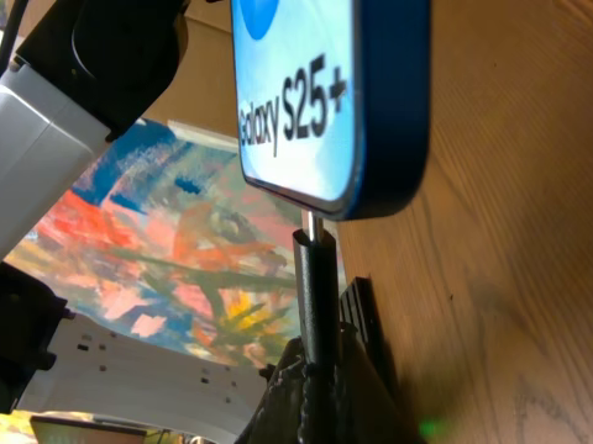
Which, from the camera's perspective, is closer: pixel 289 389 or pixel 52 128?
pixel 289 389

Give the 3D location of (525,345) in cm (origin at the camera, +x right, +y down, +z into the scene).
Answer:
(18.4, 10.0, 31.3)

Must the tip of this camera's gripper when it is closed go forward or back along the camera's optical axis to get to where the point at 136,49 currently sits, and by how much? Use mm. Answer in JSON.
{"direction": "forward", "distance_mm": 102}

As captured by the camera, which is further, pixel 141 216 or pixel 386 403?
pixel 141 216

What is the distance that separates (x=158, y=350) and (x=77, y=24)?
0.287 meters

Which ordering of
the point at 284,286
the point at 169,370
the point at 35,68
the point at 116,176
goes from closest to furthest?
the point at 35,68 < the point at 169,370 < the point at 116,176 < the point at 284,286

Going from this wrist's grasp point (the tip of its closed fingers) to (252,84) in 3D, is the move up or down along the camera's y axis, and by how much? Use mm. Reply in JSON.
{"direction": "up", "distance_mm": 63}

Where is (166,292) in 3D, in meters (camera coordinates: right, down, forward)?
(-0.381, 0.209, 1.194)

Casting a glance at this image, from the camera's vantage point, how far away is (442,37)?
1.752ft

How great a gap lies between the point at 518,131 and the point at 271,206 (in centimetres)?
67.5

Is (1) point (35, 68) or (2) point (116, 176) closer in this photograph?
(1) point (35, 68)

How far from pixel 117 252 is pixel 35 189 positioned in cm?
91.6

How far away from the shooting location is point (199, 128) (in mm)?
814

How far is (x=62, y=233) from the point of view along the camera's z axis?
1020 mm

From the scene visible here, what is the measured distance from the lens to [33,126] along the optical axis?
20.4 cm

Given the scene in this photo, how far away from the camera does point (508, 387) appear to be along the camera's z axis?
320mm

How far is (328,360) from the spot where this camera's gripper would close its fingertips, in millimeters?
20

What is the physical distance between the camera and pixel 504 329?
1.102 feet

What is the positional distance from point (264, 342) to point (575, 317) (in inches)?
47.81

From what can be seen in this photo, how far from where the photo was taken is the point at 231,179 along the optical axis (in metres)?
0.928

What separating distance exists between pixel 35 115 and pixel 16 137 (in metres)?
0.015

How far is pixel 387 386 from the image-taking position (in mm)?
478

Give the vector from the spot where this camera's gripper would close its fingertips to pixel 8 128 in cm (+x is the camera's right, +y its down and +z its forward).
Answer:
(-14.7, -8.1, 10.8)

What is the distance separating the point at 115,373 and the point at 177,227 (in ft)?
2.327

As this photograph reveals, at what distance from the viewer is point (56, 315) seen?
33.7cm

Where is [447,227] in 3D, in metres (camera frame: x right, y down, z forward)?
(0.168, 0.006, 0.438)

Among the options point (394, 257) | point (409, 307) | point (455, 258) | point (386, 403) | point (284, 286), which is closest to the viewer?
point (386, 403)
